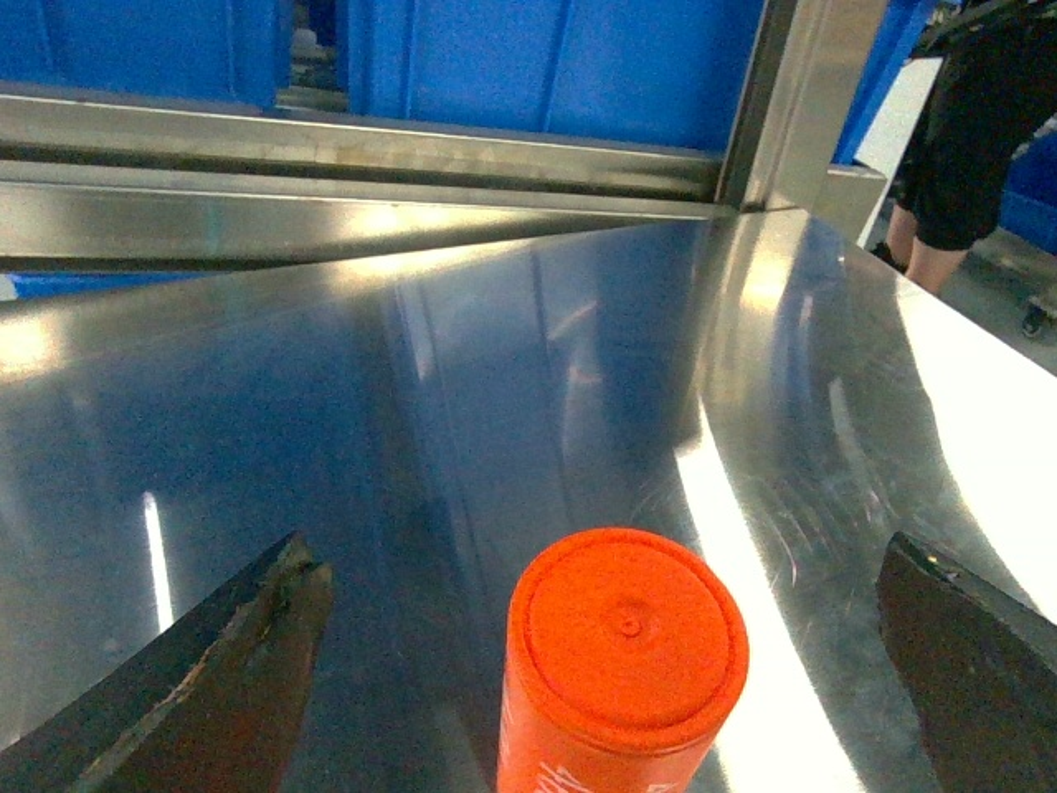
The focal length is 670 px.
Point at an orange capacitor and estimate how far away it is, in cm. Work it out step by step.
Pixel: (625, 635)
Edges: (507, 656), (745, 672)
Size in pixels = sqrt((745 - 507)^2 + (672 - 656)^2) = 239 px
Real size ≈ 3.9 cm
Depth = focal length * real size / size in pixels = 670 * 3.9 / 239 = 10.9 cm
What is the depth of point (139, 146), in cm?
38.2
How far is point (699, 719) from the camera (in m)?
0.104
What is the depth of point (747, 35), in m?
0.495
